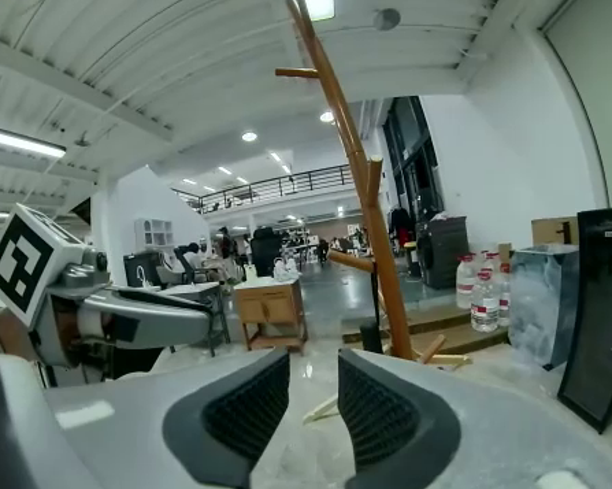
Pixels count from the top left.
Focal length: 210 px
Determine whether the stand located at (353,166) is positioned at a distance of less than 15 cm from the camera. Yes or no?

No.

